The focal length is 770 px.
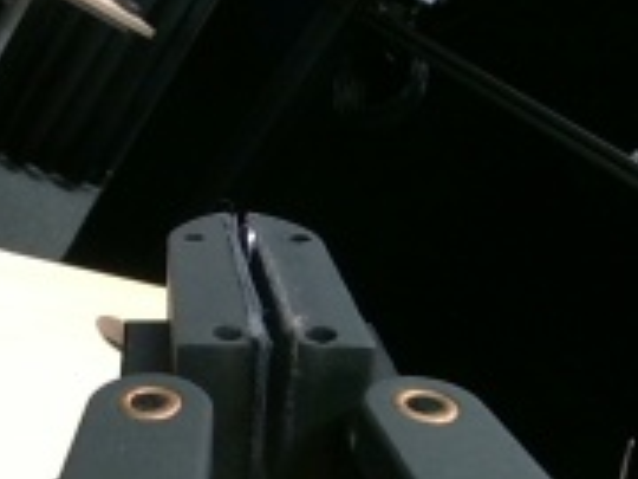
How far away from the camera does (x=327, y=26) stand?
67.66 inches

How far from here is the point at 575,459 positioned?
140.7 cm

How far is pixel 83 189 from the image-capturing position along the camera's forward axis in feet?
9.068

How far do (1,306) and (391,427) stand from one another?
0.443m

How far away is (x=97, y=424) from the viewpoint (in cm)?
6.5

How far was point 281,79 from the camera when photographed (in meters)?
1.748

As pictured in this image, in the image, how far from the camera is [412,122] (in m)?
1.694

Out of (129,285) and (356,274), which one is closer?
(129,285)

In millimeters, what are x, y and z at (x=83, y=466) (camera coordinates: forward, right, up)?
(60, -19, -18)

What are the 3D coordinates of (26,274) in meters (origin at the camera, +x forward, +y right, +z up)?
(0.520, -0.207, -0.025)

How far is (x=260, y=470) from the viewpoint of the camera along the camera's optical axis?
85mm

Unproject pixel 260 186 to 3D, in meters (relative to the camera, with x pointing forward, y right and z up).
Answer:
(1.829, -0.144, 0.126)

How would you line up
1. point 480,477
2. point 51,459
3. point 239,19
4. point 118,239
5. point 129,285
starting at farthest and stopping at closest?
1. point 118,239
2. point 239,19
3. point 129,285
4. point 51,459
5. point 480,477

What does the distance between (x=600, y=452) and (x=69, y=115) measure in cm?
192.9

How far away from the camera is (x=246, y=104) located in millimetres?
1749

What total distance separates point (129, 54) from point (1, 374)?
2326 mm

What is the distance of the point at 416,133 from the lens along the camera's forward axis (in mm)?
1682

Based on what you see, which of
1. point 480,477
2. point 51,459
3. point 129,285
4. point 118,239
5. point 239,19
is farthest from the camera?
point 118,239

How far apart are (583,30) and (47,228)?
5.240 ft

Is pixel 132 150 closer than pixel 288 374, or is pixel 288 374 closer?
pixel 288 374

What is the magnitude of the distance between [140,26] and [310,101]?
1.450 ft

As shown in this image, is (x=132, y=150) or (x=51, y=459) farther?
(x=132, y=150)

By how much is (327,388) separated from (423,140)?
162.1 cm
